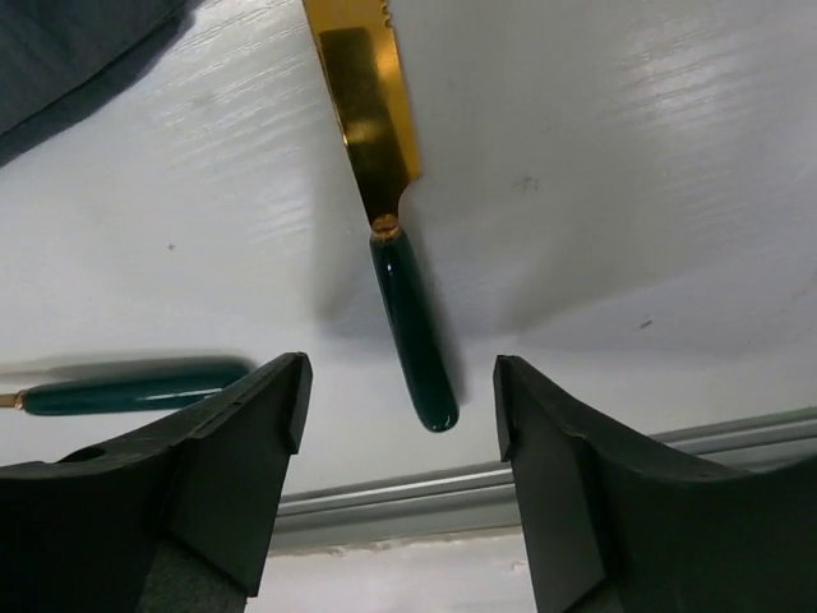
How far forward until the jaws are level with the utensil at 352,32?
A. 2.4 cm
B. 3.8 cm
A.
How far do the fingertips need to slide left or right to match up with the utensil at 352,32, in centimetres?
0.8 cm left
